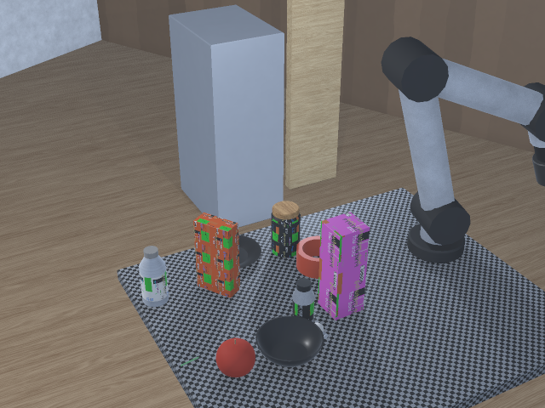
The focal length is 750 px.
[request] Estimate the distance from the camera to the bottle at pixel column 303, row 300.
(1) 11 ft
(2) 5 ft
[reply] (2) 5 ft
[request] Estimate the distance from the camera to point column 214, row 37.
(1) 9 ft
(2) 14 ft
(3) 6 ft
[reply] (1) 9 ft
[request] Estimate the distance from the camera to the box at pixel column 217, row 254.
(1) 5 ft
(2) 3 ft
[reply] (1) 5 ft
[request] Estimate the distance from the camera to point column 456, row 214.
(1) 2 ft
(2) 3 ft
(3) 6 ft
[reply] (3) 6 ft
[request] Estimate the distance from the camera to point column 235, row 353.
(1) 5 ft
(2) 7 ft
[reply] (1) 5 ft
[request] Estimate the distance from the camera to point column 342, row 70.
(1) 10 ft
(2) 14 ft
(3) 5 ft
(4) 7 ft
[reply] (2) 14 ft
